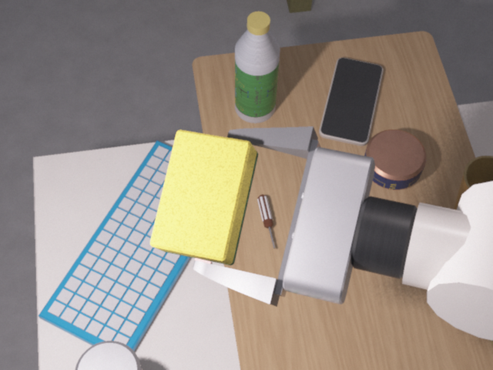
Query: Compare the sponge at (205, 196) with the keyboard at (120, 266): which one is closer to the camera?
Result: sponge
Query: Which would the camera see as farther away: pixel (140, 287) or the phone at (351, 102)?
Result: phone at (351, 102)
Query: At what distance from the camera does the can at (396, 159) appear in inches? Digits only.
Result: 43.9
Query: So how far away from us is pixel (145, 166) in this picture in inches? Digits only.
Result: 44.3
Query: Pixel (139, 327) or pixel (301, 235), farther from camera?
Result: pixel (139, 327)
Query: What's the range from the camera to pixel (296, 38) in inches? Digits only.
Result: 86.2
